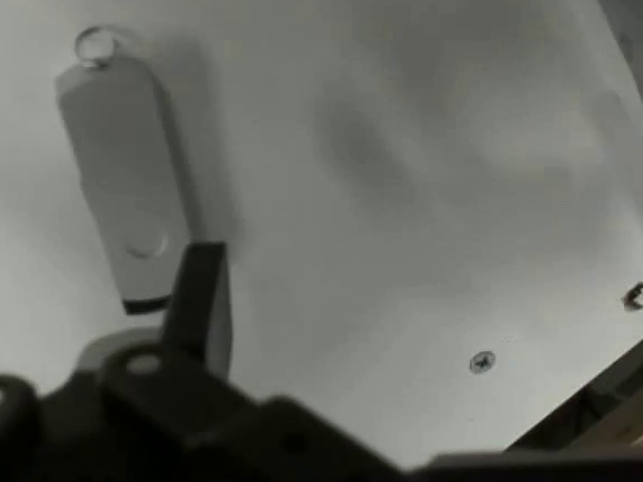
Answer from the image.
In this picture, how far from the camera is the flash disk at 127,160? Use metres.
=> about 0.171 m
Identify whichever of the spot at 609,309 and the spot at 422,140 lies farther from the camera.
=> the spot at 609,309
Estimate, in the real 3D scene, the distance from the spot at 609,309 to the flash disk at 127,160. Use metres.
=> about 0.143 m
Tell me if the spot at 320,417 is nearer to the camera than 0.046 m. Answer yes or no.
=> no
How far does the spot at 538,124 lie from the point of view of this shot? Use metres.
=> about 0.197 m
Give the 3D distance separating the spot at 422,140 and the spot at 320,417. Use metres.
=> about 0.111 m
